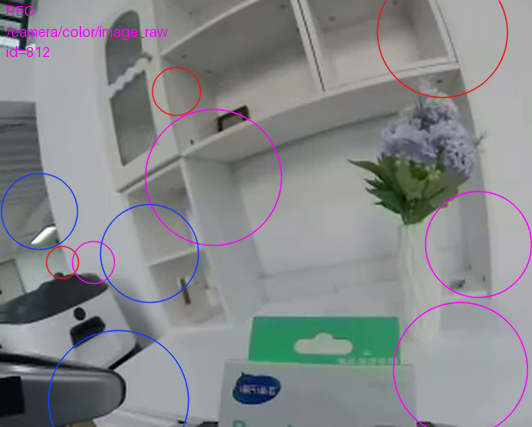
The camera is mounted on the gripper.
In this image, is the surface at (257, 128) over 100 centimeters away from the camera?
No.
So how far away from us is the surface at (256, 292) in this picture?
Approximately 87.9 centimeters.
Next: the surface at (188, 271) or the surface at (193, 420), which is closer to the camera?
The surface at (193, 420).
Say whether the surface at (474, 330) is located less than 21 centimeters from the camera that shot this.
No.
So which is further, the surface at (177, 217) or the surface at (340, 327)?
The surface at (177, 217).
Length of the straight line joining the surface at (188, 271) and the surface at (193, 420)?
Approximately 61.9 centimeters.
